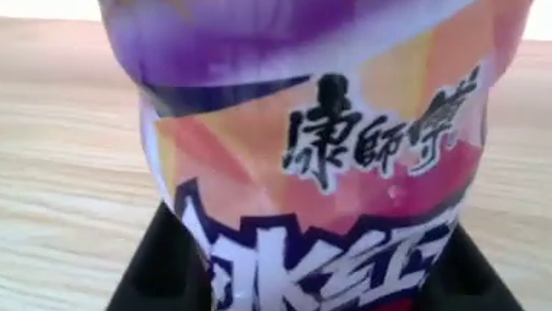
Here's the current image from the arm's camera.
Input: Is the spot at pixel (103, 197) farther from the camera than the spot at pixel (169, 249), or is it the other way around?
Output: Between the spot at pixel (103, 197) and the spot at pixel (169, 249), the greater distance from the camera belongs to the spot at pixel (103, 197).
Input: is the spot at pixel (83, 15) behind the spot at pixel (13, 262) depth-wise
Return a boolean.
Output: True
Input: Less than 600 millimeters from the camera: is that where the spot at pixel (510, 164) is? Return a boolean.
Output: True
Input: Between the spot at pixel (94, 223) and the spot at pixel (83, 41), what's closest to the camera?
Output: Comparing the spot at pixel (94, 223) and the spot at pixel (83, 41), the smaller distance from the camera belongs to the spot at pixel (94, 223).
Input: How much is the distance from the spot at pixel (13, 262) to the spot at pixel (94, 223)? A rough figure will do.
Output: The real-world distance between the spot at pixel (13, 262) and the spot at pixel (94, 223) is approximately 40 millimeters.
